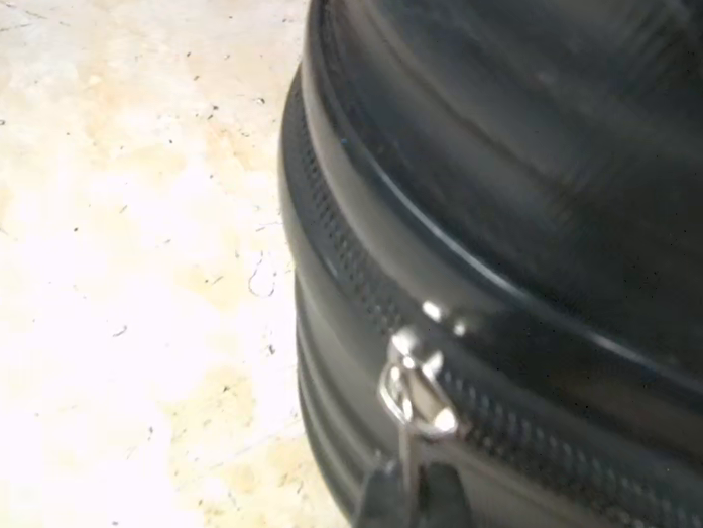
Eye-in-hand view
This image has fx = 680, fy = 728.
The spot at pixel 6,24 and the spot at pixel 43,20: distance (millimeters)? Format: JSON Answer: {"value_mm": 15}
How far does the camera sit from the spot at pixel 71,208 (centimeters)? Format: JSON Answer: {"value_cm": 25.4}
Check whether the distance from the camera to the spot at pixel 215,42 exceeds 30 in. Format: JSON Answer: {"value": false}
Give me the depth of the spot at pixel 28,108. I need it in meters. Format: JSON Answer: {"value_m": 0.280}
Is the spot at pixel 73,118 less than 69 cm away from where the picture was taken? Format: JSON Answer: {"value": true}
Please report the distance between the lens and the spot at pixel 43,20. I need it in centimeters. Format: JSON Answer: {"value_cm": 31.1}
